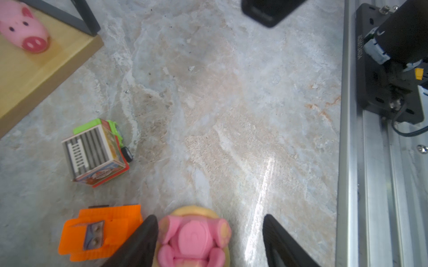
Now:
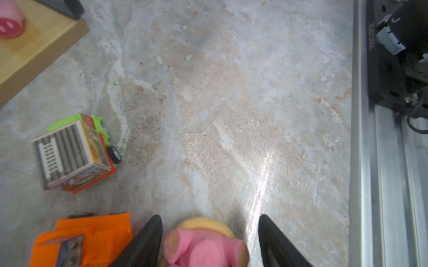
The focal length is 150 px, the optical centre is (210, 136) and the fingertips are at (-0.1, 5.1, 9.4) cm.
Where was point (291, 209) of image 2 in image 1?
[284, 204]
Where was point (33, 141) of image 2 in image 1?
[63, 142]
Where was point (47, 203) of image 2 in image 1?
[69, 196]
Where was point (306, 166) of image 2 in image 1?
[298, 166]
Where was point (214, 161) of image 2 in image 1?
[214, 160]
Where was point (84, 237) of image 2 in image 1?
[104, 222]
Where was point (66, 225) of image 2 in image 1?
[87, 213]
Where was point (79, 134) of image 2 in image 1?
[100, 136]
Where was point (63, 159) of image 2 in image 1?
[88, 156]
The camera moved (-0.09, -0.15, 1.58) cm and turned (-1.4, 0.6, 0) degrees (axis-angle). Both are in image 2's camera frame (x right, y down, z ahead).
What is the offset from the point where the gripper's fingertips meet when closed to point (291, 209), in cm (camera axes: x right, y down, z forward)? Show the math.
In image 1: (284, 204)
Lens distortion: small
Without the rotation = (284, 204) rotated by (1.4, -0.6, 0) degrees = (281, 199)
Parallax in x = 281 - 291 = -10 px
Pixels from centre = 281 - 210 = 71 px
Depth = (focal length * move right - pixels from centre * move ahead) / parallax = (150 * (-0.09) - 71 * 1.58) / (-10) = (-13.5 - 112.18) / (-10) = -125.68 / (-10) = 12.6 cm
Right of the camera ≈ 6.8 cm
Down from the camera ≈ 5.8 cm
From the fingertips = (right, down, depth) - fingertips = (6.8, 5.8, 12.6) - (-0.1, 5.1, 9.4) = (6.9, 0.7, 3.2) cm
Would closing now pinch that exact spot? no
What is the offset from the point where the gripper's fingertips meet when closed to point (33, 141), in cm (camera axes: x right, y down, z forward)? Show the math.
In image 1: (63, 142)
Lens distortion: small
Without the rotation = (63, 142) rotated by (1.4, -0.6, 0) degrees = (60, 138)
Parallax in x = 60 - 33 = 27 px
Pixels from centre = 60 - 210 = -150 px
Depth = (focal length * move right - pixels from centre * move ahead) / parallax = (150 * (-0.09) - (-150) * 1.58) / 27 = (-13.5 - (-237)) / 27 = 223.5 / 27 = 8.3 cm
Right of the camera = (x - centre x) * depth / focal length = (33 - 210) * 8.3 / 150 = -9.8 cm
Down from the camera = (y - centre y) * depth / focal length = (141 - 136) * 8.3 / 150 = 0.3 cm
From the fingertips = (right, down, depth) - fingertips = (-9.8, 0.3, 8.3) - (-0.1, 5.1, 9.4) = (-9.7, -4.8, -1.1) cm
Would closing now pinch that exact spot? no
